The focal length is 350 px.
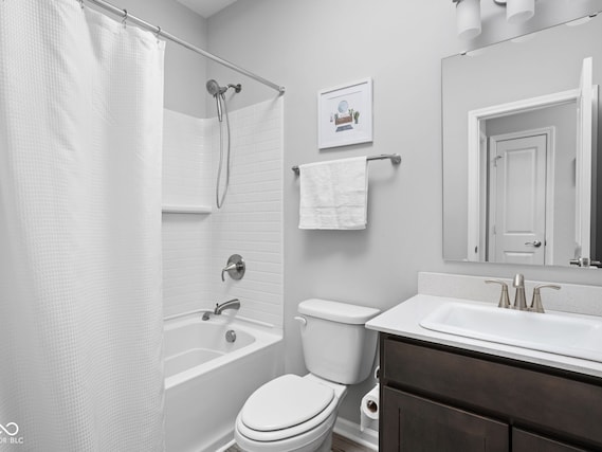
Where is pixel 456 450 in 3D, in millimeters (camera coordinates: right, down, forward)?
(479, 690, 1055)

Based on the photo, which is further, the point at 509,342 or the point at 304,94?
the point at 304,94

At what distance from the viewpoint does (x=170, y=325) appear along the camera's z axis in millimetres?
2317

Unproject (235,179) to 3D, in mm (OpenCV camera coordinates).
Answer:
(-448, -319, 2404)

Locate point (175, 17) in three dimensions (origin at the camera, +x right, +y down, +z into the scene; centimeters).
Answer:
(-85, -142, 240)

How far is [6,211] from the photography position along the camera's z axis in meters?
1.04

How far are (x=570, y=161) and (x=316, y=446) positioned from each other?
151 cm

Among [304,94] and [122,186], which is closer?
[122,186]

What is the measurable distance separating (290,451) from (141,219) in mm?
1029

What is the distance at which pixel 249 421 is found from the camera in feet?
4.45

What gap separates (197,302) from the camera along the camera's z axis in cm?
252

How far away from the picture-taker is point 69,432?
1.08 m

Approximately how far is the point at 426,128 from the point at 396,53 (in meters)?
0.42

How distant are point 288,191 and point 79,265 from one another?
4.02 ft

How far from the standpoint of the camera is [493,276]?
4.79 feet

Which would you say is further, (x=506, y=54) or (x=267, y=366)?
(x=267, y=366)

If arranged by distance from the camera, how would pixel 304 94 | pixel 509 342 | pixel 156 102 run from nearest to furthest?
pixel 509 342 < pixel 156 102 < pixel 304 94

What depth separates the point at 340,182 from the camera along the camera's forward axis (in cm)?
179

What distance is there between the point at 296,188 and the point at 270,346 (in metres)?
0.95

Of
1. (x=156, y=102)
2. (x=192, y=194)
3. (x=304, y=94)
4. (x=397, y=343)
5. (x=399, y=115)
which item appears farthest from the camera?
(x=192, y=194)

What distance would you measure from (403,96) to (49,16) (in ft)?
4.60

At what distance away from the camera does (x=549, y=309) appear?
4.35ft

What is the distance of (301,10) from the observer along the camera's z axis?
206 centimetres
